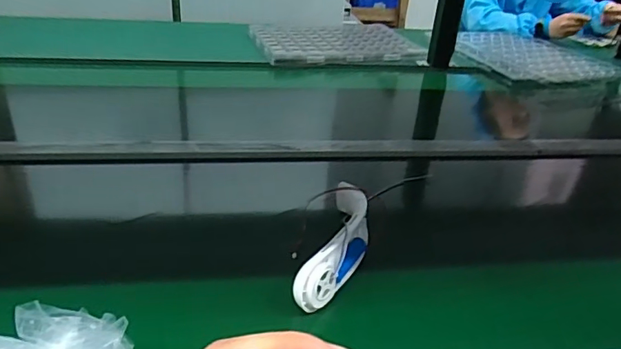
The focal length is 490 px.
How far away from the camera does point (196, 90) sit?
165.6cm

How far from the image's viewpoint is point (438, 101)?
4.234 feet

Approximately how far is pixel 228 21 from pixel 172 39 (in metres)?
0.191

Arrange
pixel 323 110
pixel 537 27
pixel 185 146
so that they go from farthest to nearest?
1. pixel 323 110
2. pixel 537 27
3. pixel 185 146

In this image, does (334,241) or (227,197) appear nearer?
(334,241)

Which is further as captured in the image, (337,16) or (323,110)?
(323,110)

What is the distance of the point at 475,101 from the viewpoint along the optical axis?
1868 mm

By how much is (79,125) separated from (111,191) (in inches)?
10.91

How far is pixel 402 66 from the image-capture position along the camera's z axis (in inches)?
49.30

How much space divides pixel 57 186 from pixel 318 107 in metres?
0.979

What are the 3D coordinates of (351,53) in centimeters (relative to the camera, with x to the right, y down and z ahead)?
(10.2, -30.1, 122.1)

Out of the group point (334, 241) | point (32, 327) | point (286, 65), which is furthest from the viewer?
point (286, 65)

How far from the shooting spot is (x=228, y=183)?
73.69 inches

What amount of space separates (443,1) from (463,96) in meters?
0.703

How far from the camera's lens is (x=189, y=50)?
1502 millimetres

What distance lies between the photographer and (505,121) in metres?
1.834

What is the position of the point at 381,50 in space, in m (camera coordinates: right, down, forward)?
(0.184, -0.322, 1.274)

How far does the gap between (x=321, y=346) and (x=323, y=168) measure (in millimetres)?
1715

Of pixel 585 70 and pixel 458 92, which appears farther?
pixel 458 92

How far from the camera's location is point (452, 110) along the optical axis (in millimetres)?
1862

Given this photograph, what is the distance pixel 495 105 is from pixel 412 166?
0.655m

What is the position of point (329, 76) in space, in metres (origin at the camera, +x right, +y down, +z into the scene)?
(0.047, -0.244, 1.219)

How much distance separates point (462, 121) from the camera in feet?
6.120
